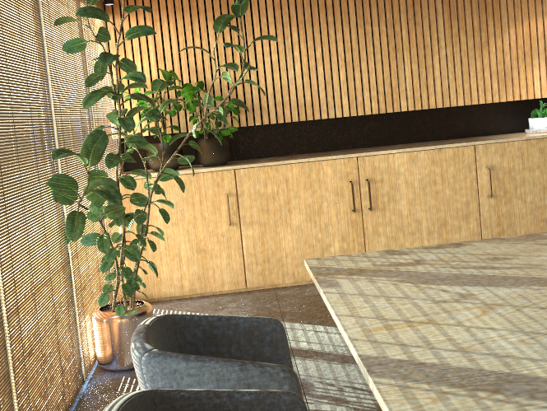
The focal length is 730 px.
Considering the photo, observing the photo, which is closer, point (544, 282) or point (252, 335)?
point (544, 282)

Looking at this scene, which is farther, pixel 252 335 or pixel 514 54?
pixel 514 54

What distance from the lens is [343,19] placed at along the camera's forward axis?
773 cm

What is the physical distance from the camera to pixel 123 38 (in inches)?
307

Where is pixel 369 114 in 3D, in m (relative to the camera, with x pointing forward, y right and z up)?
(7.86, 1.05, 0.99)

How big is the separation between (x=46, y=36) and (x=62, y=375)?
221 cm

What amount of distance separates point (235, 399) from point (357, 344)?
0.46m

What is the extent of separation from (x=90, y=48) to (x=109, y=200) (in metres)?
2.60

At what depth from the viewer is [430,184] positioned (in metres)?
7.38

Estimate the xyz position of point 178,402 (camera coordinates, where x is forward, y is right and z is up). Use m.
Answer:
(2.38, -0.30, -0.63)

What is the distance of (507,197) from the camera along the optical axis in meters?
7.45

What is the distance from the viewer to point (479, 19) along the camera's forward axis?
25.8ft

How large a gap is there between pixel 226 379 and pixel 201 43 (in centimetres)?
571

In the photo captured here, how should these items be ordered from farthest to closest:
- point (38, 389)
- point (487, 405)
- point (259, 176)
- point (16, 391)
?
point (259, 176) → point (38, 389) → point (16, 391) → point (487, 405)

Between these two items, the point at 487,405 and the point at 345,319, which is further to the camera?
the point at 345,319

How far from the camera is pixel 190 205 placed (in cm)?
725

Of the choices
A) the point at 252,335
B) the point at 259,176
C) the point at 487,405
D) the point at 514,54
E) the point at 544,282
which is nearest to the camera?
the point at 487,405

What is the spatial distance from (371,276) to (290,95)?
453 cm

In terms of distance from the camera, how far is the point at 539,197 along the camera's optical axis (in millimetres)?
7475

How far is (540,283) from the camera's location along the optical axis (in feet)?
10.1

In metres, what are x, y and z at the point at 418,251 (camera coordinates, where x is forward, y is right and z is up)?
(3.99, 0.79, -0.25)

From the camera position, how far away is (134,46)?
25.0 feet

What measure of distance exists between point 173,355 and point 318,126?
18.3 feet
